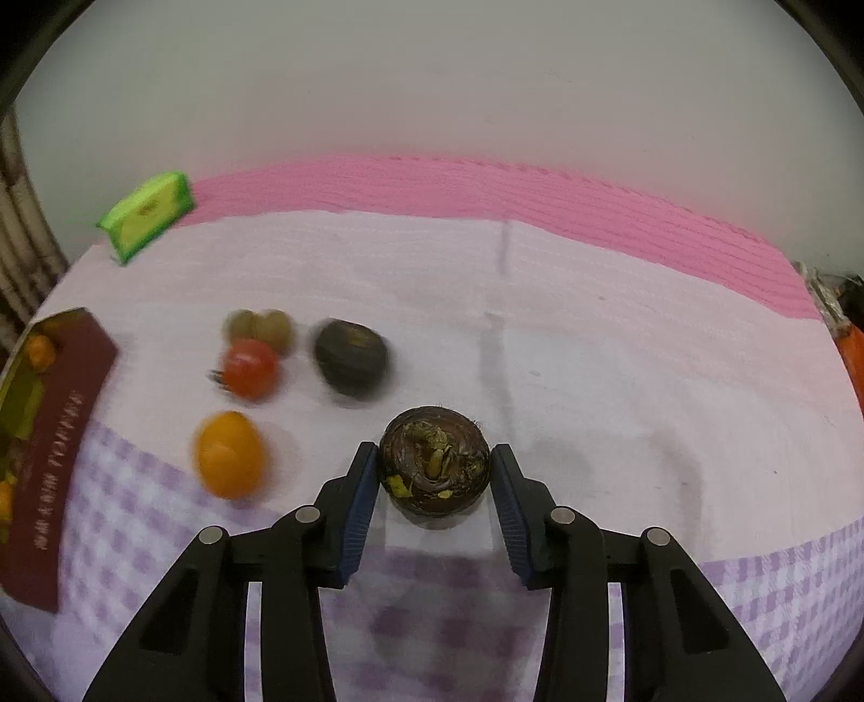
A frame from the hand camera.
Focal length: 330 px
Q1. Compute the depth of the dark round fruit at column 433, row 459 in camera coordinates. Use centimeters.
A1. 10.5 cm

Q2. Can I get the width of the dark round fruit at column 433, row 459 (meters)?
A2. 0.038 m

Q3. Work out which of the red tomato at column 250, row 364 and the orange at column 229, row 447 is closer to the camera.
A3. the orange

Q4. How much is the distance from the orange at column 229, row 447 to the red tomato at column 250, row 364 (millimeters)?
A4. 48 mm

